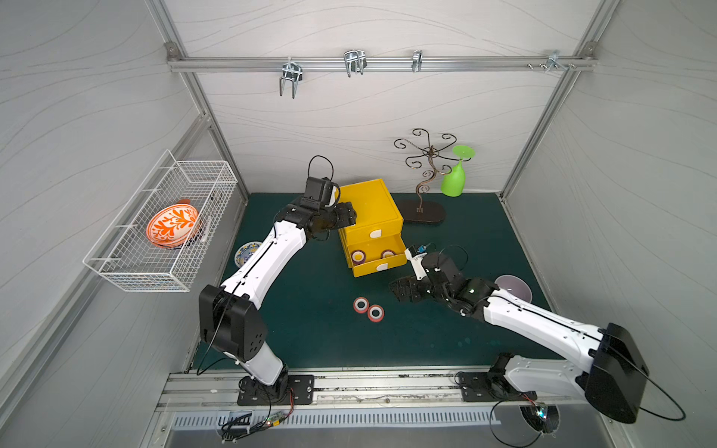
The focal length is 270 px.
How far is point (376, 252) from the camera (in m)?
0.941
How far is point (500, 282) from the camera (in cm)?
90.2
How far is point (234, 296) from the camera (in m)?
0.451
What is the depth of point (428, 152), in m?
0.933
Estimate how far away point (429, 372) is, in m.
0.789
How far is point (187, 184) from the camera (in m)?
0.815
